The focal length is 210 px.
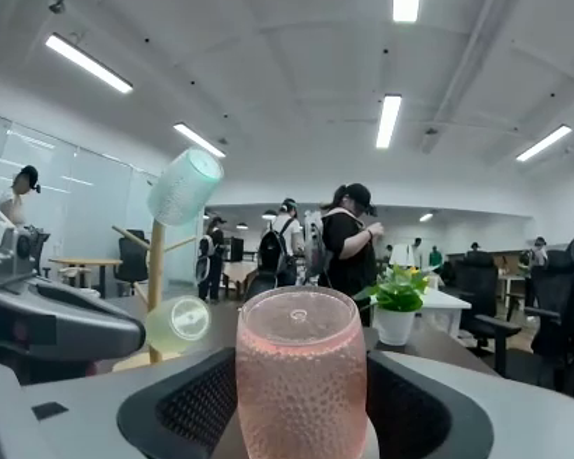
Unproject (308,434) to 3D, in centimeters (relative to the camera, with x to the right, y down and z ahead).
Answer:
(0.7, 8.2, 6.2)

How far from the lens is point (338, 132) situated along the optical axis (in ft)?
13.83

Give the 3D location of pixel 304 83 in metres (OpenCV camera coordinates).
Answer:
(0.245, -2.362, 3.050)

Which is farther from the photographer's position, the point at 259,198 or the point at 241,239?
the point at 259,198

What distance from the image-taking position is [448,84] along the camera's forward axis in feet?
7.50

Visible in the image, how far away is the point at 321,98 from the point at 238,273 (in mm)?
3420

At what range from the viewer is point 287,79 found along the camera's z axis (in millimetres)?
2999

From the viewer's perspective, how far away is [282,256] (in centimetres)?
185.3

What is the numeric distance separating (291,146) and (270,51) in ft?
7.72

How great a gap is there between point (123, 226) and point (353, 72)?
4.46 meters

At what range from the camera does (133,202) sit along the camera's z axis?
11.299 ft

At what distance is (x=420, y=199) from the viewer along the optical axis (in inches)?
156.56

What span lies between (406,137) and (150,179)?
512.4 cm

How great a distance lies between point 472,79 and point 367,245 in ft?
9.97

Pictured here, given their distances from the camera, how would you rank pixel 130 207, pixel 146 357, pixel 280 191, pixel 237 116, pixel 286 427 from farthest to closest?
pixel 280 191
pixel 237 116
pixel 130 207
pixel 146 357
pixel 286 427

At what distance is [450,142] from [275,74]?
11.491ft

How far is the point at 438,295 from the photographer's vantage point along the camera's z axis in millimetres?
1250

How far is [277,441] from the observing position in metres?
0.07

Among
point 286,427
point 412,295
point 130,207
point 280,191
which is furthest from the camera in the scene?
point 280,191

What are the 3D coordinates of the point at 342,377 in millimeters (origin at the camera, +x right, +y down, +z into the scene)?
(20, 56, 67)

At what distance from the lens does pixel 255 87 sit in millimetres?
3239

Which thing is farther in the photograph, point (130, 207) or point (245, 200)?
point (245, 200)

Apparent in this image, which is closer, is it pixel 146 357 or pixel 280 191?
pixel 146 357
